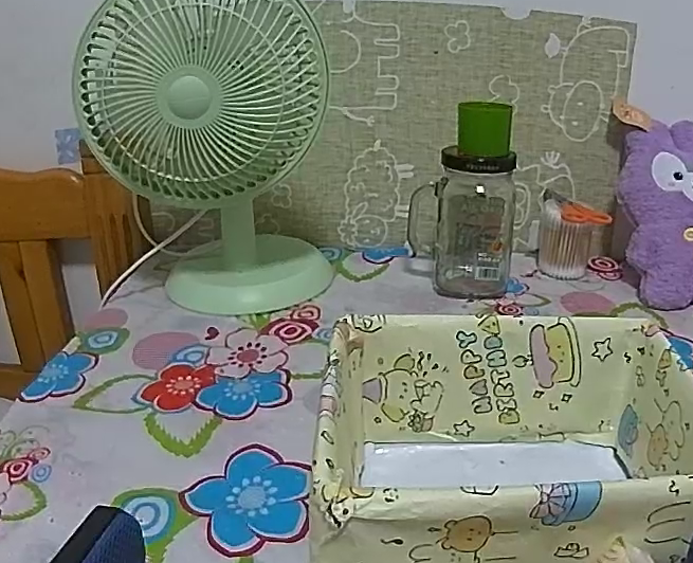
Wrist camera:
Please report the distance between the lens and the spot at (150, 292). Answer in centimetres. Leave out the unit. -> 65.3
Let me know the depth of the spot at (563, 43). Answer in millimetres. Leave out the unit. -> 656
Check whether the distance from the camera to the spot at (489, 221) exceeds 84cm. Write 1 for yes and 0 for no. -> 0
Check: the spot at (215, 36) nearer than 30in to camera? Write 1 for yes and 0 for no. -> 1
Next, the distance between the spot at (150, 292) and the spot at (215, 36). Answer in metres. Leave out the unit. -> 0.286
